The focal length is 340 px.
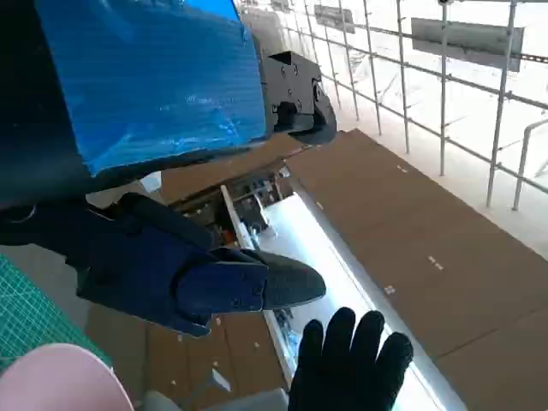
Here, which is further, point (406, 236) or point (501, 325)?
point (406, 236)

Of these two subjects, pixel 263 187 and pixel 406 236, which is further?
pixel 263 187

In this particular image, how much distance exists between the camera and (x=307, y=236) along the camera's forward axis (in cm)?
297.0

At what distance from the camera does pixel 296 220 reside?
3.201 meters

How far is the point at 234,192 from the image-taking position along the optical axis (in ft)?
12.174

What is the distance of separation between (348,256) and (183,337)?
127.8 centimetres

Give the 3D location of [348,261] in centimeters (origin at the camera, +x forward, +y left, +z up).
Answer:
(247.1, -55.2, -39.7)

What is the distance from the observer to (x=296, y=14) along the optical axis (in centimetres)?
469.4

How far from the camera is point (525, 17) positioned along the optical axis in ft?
7.022

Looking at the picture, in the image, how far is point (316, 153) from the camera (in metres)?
3.666

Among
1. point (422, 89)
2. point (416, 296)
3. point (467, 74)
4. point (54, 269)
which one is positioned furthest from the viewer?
point (422, 89)

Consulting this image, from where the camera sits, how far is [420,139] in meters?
3.509

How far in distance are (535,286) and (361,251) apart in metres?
1.042

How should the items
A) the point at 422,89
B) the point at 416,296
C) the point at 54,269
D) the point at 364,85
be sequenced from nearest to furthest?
the point at 54,269, the point at 416,296, the point at 422,89, the point at 364,85

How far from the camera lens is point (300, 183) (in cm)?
336.6

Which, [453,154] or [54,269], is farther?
[453,154]

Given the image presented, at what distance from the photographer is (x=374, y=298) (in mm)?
2181

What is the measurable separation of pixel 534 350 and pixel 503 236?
31.47 inches

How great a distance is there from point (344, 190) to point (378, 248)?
75.4 centimetres

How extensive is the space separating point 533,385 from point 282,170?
2.652 meters

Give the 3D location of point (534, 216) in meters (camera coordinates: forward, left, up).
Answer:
(2.509, -1.976, -0.065)

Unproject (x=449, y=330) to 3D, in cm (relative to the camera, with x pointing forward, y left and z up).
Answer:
(188.7, -99.9, -70.0)

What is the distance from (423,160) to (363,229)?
1.292 m
